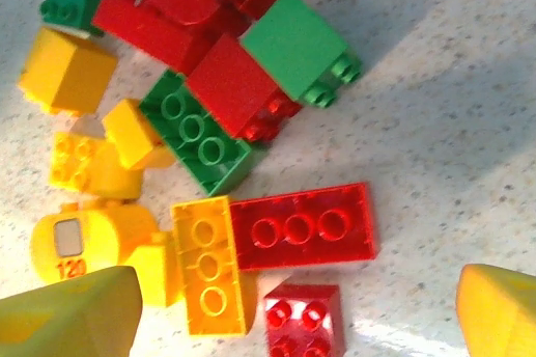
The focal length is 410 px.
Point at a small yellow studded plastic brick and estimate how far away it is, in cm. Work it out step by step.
Position in the image: (141, 147)
Endpoints: (114, 107), (153, 168)
Size in the image = sqrt((153 - 114)^2 + (168 - 107)^2) = 72 px
True size: about 3.6 cm
Depth = focal length * true size / size in the image = 410 * 3.6 / 72 = 20.5 cm
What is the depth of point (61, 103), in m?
0.226
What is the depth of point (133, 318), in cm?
9.0
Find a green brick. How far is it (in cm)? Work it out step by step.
Position in the image: (307, 58)
Endpoints: (264, 15), (337, 88)
Size in the image = sqrt((337 - 264)^2 + (88 - 15)^2) = 103 px
True size: about 4.6 cm
Depth = focal length * true size / size in the image = 410 * 4.6 / 103 = 18.3 cm
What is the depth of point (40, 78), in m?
0.224
